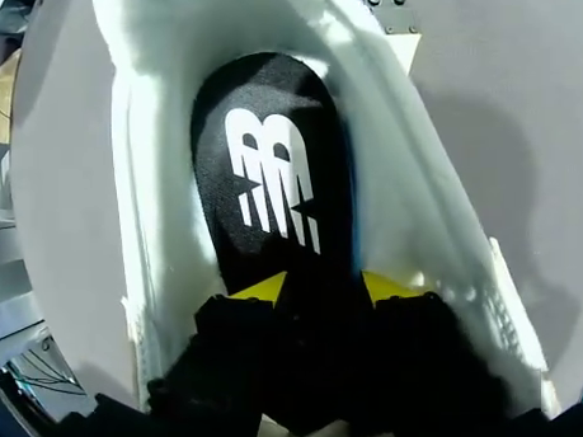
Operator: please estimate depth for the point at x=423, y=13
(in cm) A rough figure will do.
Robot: 11 centimeters.
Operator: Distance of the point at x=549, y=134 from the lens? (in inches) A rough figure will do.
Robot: 4 inches.
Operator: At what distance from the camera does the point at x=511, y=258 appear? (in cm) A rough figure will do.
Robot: 12 centimeters.
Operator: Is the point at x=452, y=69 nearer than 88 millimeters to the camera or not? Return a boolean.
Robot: False
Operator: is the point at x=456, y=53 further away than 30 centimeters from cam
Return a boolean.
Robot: False
